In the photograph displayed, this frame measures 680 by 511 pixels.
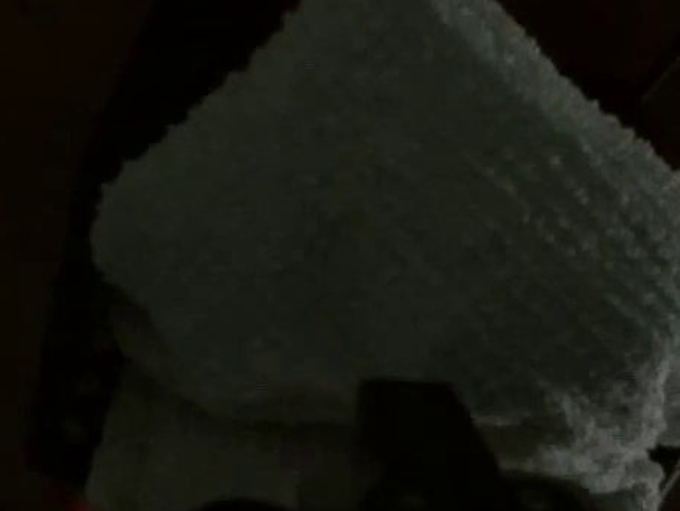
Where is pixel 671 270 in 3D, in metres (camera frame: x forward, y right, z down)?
(0.187, 0.054, 0.003)

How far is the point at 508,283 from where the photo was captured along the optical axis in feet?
0.612

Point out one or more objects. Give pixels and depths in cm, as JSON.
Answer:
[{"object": "towel", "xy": [387, 192], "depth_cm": 18.8}]

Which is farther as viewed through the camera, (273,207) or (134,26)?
(134,26)

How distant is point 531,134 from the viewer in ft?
0.600

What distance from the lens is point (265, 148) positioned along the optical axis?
0.631ft

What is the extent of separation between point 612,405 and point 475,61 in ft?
0.204

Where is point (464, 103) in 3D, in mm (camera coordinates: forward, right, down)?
(183, 20, -25)

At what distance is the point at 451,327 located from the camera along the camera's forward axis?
19.1 cm

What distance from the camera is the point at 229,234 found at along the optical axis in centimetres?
19.8

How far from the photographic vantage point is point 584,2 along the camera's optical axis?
0.316 m

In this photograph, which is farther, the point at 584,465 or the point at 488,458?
the point at 584,465

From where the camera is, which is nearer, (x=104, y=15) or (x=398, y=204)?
(x=398, y=204)

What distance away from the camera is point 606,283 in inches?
7.29

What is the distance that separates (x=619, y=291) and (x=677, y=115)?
0.536ft

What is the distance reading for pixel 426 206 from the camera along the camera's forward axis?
187 mm
